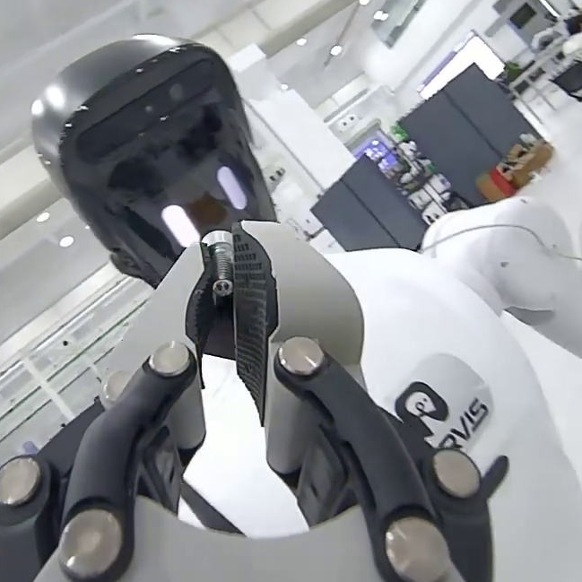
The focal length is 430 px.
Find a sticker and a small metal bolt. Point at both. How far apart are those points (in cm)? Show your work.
Sticker: pixel (446, 398), depth ~ 28.2 cm
Small metal bolt: pixel (91, 540), depth ~ 5.6 cm
Offset across the image ~ 15.9 cm
Depth offset = 28.2 - 5.6 = 22.6 cm
Distance = sqrt(offset across the image**2 + depth offset**2) = sqrt(15.9**2 + 22.6**2) = 27.6 cm
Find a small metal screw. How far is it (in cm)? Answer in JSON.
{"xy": [454, 467], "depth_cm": 7.0}
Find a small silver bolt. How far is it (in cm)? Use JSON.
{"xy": [15, 481], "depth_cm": 6.9}
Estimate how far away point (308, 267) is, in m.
0.106
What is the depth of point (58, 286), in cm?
590.9
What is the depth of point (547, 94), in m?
4.472
